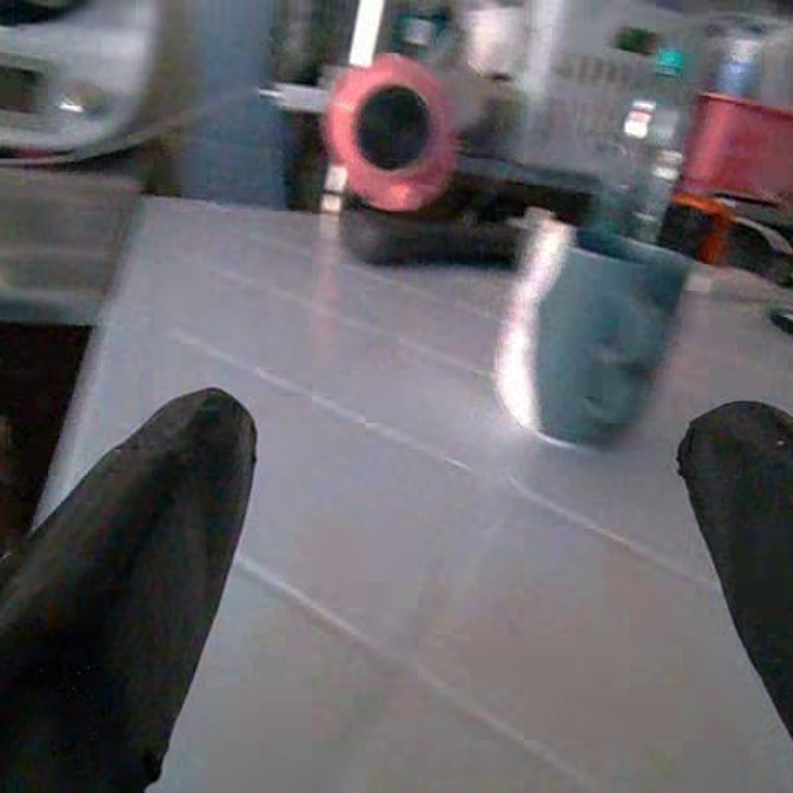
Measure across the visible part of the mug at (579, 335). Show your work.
True size ≈ 6.4 cm
Edge pixels: (511, 314), (661, 360)
Apparent size = √((661 − 511)² + (360 − 314)²) = 157 px
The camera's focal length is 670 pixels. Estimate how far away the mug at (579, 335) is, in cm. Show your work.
Depth = focal length × true size / apparent size = 670 × 6.4 / 157 = 27.3 cm
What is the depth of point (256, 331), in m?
0.388
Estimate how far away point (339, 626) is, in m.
0.187
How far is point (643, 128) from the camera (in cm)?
68.6
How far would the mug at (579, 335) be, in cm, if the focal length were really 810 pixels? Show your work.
Depth = focal length × true size / apparent size = 810 × 6.4 / 157 = 33.0 cm
